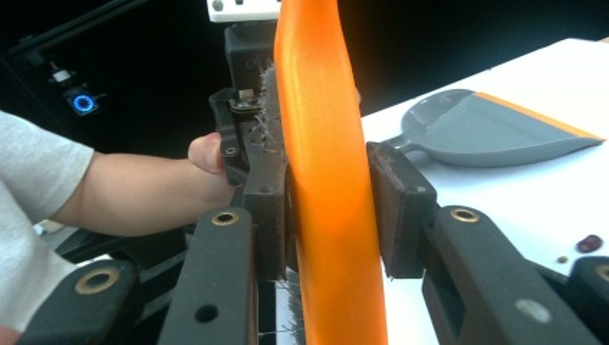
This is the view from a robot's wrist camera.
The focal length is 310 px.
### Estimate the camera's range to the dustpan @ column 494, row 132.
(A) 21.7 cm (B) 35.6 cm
(B)

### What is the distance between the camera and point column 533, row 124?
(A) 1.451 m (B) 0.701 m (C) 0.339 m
(C)

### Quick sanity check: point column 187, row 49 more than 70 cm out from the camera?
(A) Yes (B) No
(A)

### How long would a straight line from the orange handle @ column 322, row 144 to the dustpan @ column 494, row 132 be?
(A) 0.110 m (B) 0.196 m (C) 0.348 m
(C)

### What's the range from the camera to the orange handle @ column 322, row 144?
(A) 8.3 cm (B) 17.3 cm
(A)

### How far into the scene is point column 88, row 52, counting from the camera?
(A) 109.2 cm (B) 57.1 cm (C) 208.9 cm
(A)

